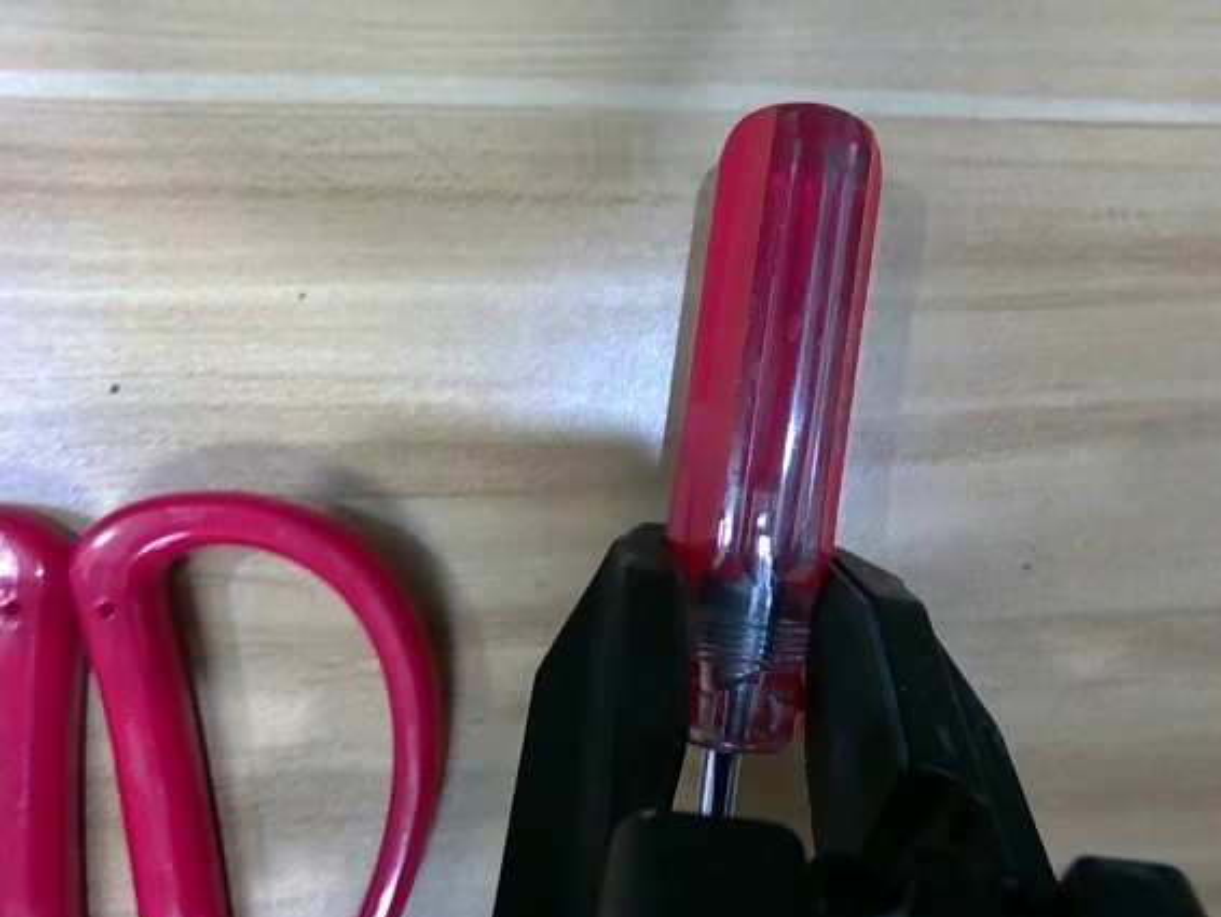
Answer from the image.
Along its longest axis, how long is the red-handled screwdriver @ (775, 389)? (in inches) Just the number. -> 3.1
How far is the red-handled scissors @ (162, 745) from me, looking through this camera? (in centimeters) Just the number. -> 11.1
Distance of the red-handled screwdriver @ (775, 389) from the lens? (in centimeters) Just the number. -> 10.3
